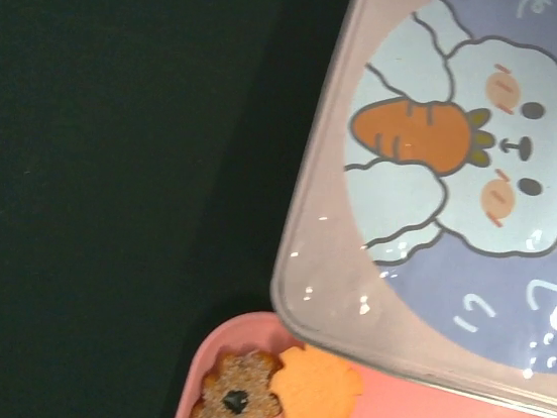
Operator: Where along the depth axis is the spot at pixel (229, 78), counting from the camera (centimetres)? Format: JSON
Robot: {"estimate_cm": 23.8}
Operator: I need to know which is nearer the camera, the spot at pixel (303, 88) or the spot at pixel (475, 226). Format: JSON
Robot: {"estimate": "spot at pixel (475, 226)"}
Operator: Can you estimate how far the spot at pixel (9, 129) is from the spot at pixel (53, 42) (centimetres)? Format: JSON
Robot: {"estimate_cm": 5.1}
Operator: Guess how far the spot at pixel (9, 129) is from the lens. Measure in centimetres. Format: JSON
Robot: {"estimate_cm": 24.7}
Operator: Tell me how far into the scene the spot at pixel (122, 364) sits, measured from the camera. Measure in centimetres. Format: JSON
Robot: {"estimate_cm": 22.7}
